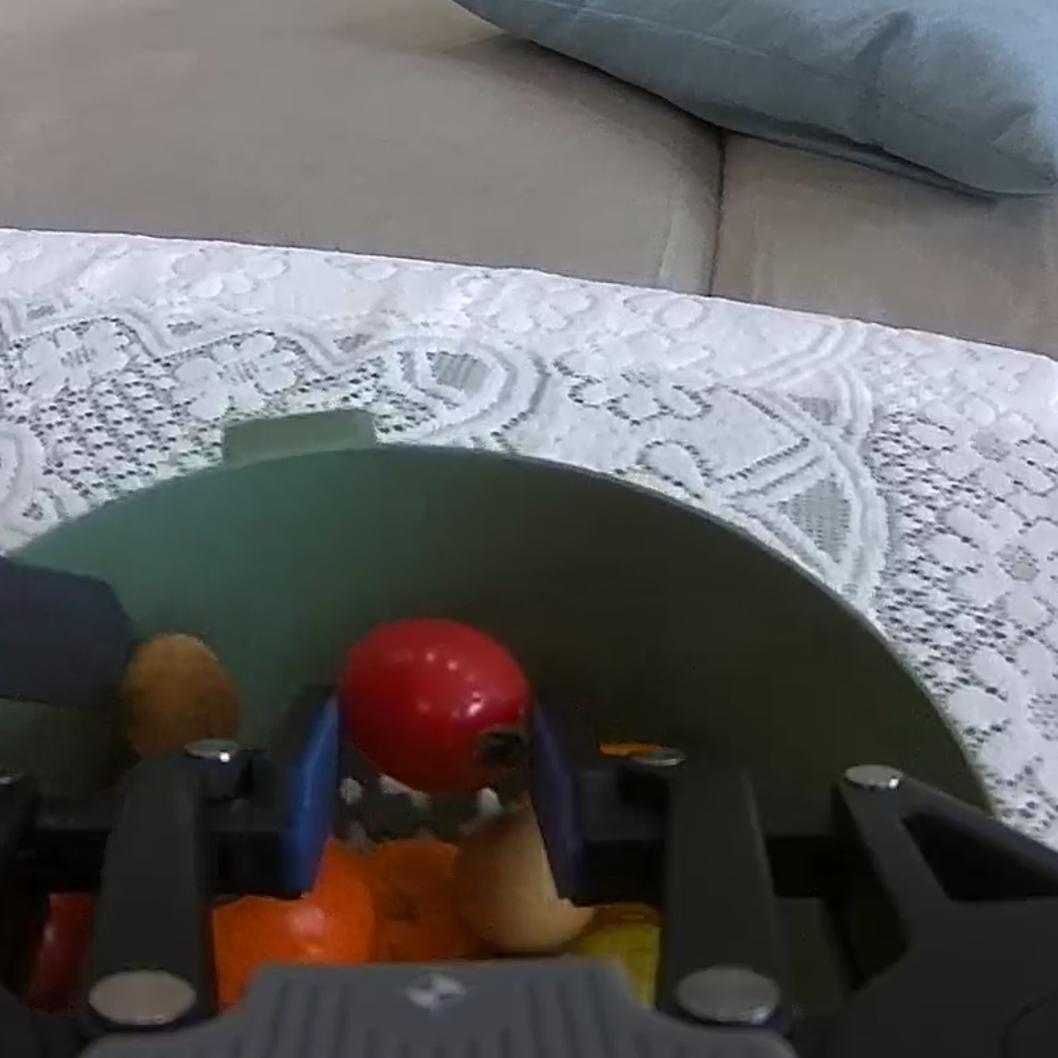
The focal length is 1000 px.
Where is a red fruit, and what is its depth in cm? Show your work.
Pixel: (425, 685)
Opposite edges: (385, 772), (472, 628)
Apparent size = √((472 − 385)² + (772 − 628)²) = 168 px
Actual size ≈ 2.5 cm
Distance = focal length × actual size / apparent size = 1000 × 2.5 / 168 = 14.9 cm
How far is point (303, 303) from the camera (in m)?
0.42
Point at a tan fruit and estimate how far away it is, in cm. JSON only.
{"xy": [507, 895], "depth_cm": 15.5}
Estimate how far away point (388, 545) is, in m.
0.21
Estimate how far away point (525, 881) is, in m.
0.15
